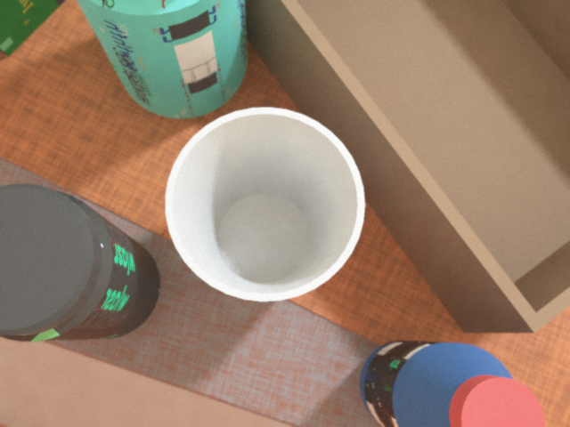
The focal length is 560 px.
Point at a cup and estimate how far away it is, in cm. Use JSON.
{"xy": [264, 204], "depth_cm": 34.8}
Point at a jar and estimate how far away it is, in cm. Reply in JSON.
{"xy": [69, 269], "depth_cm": 20.4}
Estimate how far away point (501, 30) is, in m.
0.382
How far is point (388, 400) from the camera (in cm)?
25.8
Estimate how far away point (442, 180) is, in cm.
35.8
